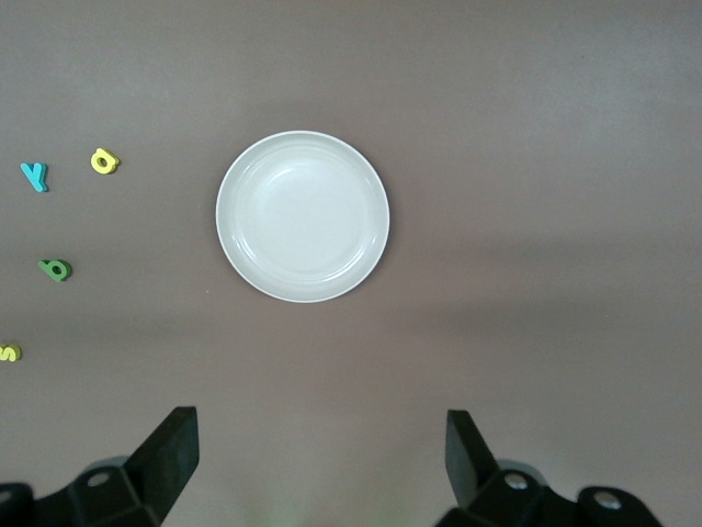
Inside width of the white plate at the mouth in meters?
Approximately 0.19 m.
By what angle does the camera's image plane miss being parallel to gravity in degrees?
Approximately 76°.
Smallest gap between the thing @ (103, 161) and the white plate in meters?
Approximately 0.12 m.
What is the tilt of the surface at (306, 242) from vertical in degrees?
Approximately 89°.
